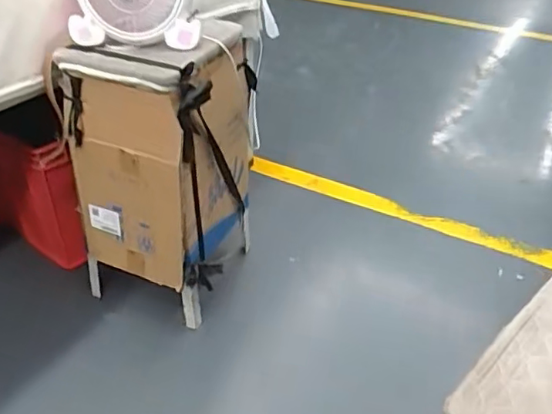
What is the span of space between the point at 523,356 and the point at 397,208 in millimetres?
1076

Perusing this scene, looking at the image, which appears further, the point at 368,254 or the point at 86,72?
the point at 368,254

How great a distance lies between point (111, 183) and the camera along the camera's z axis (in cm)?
109.9

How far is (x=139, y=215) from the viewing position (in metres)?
1.11

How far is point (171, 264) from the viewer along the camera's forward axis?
1145 mm

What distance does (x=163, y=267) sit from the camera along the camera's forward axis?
1.16 m

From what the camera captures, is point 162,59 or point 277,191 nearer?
point 162,59

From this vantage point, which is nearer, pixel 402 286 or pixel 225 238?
pixel 225 238

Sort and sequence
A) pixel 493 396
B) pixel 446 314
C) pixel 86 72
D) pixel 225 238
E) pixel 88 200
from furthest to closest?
1. pixel 446 314
2. pixel 225 238
3. pixel 88 200
4. pixel 86 72
5. pixel 493 396

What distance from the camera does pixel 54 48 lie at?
99.9 cm

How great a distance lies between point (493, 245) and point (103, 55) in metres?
1.20

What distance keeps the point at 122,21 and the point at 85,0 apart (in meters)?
0.07

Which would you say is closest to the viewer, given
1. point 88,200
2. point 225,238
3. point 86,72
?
point 86,72

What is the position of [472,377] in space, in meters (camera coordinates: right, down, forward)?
(0.224, 0.194, 0.638)

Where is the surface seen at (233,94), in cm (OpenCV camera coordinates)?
(-8.8, -23.7, 117.7)

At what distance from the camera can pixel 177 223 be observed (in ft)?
3.61

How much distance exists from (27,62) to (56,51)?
55 mm

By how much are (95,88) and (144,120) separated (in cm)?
10.8

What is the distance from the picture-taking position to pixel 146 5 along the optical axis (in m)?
0.97

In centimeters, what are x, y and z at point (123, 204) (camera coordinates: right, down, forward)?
(-30.4, -0.5, 111.5)

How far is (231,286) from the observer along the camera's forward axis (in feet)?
4.71

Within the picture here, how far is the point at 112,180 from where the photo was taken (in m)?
1.09

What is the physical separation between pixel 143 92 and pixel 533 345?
71.2cm
